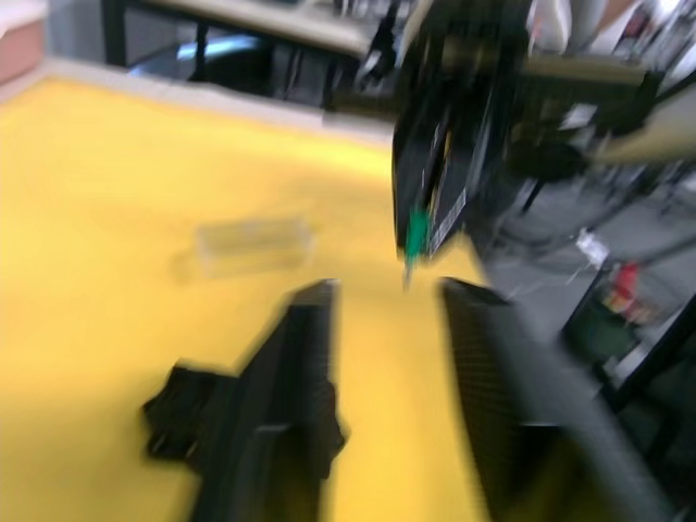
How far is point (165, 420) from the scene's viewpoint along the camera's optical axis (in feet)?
0.683

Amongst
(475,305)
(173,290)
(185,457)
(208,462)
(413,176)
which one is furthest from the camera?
(173,290)

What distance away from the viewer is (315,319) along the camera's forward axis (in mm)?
76

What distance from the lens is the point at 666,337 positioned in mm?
682

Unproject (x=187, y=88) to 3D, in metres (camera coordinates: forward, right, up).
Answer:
(0.672, -0.255, 0.270)

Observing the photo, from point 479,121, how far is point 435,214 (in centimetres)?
4.1

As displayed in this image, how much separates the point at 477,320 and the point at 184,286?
0.922 ft

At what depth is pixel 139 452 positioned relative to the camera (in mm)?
216

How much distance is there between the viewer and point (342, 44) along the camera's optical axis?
37.10 inches

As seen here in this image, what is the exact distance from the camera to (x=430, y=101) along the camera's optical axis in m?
0.146

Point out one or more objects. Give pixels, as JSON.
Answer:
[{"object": "clear cover", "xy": [252, 241]}]

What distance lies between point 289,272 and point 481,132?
0.236m

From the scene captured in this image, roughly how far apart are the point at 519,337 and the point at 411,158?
7.8 cm

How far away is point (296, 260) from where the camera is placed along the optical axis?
14.27 inches

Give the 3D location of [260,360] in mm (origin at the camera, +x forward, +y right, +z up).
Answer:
(68, -14, -16)

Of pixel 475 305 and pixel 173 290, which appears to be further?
pixel 173 290

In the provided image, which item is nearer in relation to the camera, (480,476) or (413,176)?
(480,476)

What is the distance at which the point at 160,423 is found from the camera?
0.682ft
